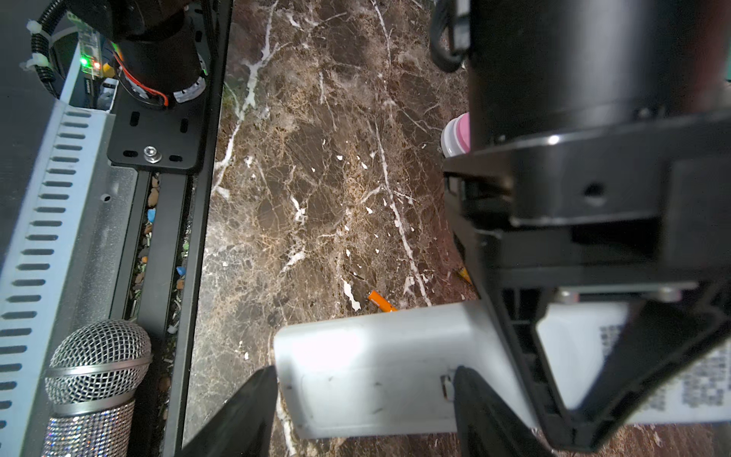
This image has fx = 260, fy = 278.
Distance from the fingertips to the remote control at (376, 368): 10mm.
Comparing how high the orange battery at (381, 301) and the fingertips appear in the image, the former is higher.
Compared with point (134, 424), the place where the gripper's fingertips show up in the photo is higher.
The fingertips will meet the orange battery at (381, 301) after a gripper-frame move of 22mm right, 87mm down and 146mm forward.
